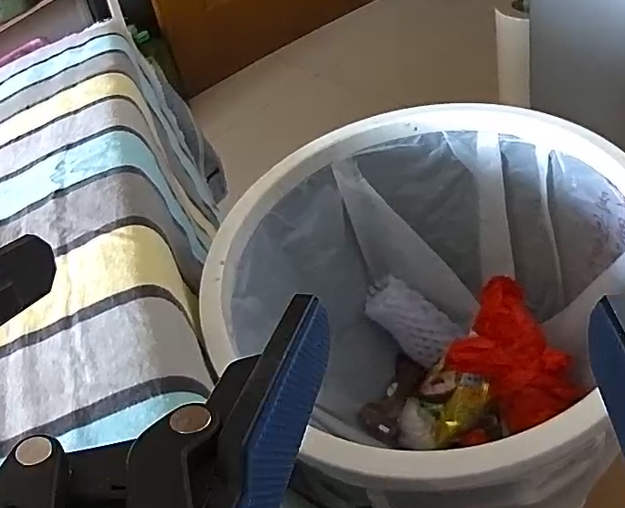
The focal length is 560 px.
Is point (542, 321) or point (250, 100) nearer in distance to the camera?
point (542, 321)

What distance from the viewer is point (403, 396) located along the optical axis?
36.7 centimetres

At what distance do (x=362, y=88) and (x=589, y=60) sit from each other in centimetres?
68.5

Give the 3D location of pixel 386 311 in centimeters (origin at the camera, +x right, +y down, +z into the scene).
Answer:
(5.2, 4.1, 39.7)

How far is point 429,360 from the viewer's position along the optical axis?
399mm

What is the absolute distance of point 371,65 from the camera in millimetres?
1340

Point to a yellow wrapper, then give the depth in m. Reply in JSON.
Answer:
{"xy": [464, 408], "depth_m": 0.334}

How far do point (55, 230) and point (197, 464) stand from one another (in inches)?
9.27

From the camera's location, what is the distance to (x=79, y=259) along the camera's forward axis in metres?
0.256

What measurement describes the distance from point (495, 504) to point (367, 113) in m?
1.058

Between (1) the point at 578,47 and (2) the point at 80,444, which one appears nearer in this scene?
(2) the point at 80,444

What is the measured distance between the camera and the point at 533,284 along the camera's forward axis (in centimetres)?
38.7

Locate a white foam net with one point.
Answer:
(414, 312)

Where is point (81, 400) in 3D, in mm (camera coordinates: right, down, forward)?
(-90, 57, 198)

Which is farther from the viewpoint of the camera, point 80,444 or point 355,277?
point 355,277

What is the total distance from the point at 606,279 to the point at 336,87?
1096 millimetres

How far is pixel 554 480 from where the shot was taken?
8.05 inches

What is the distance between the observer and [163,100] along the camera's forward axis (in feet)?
1.894

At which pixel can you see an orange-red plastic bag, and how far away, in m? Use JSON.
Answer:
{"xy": [514, 358], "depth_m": 0.303}

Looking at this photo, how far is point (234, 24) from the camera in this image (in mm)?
1396
